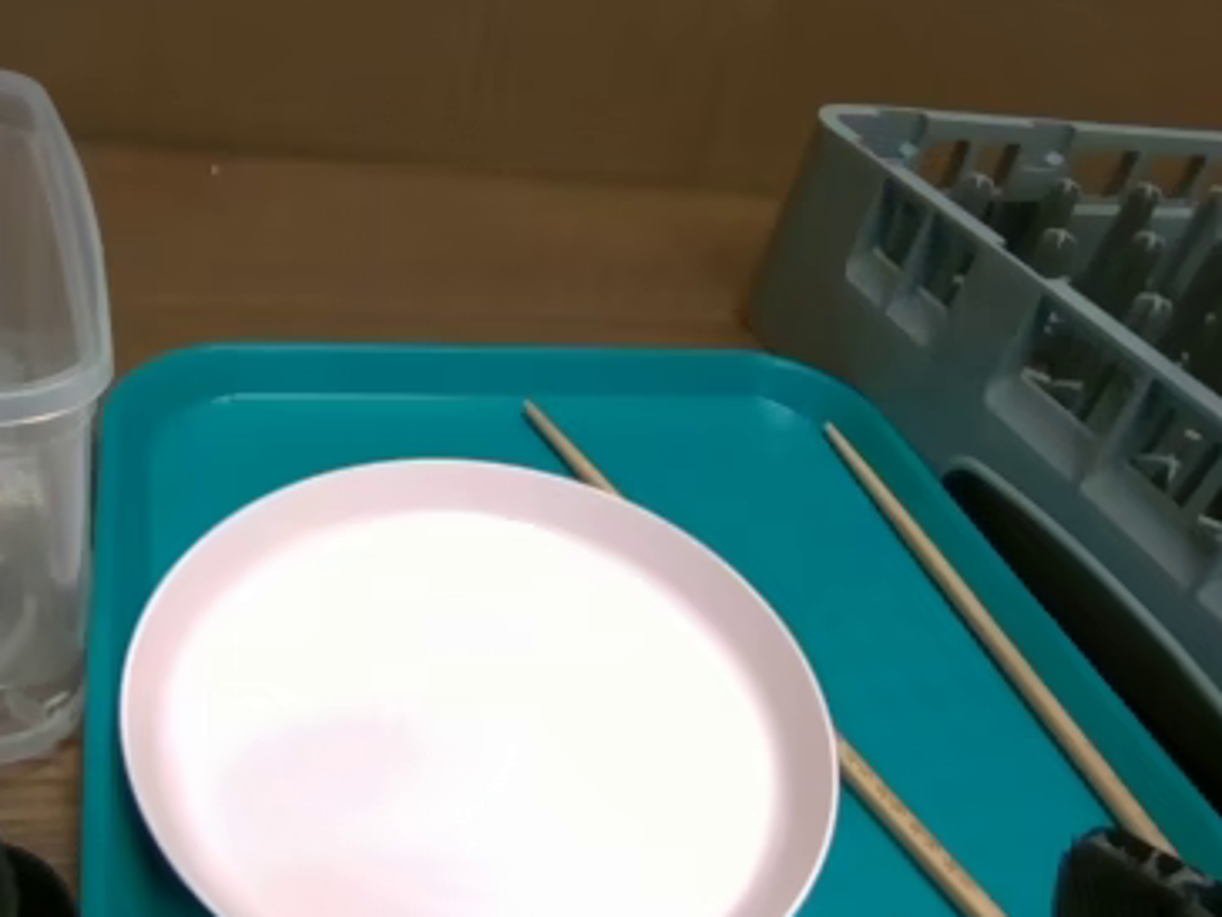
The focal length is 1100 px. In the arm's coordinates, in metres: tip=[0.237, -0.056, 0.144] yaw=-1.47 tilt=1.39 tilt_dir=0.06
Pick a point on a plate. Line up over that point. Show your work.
Plate: pixel (485, 767)
Spot straight below the gripper: below the image
Error right in the image ≈ 0.016 m
Error up in the image ≈ 0.128 m
Image right, in the arm's axes = (cos(yaw), sin(yaw)) = (cos(-1.47), sin(-1.47)) = (0.101, -0.995)
Image up, in the arm's axes = (-sin(yaw), cos(yaw)) = (0.995, 0.101)
Move = error right × image right + error up × image up = 0.016 × (0.101, -0.995) + 0.128 × (0.995, 0.101) = (0.129, -0.003) m
New position = tip + move = (0.237, -0.056) + (0.129, -0.003) = (0.366, -0.059) m
Distance to move = √(0.129² + (-0.003)²) = 0.129 m
Lined up before the move (within 0.02 m)? 0.129 ≥ 0.02, so no
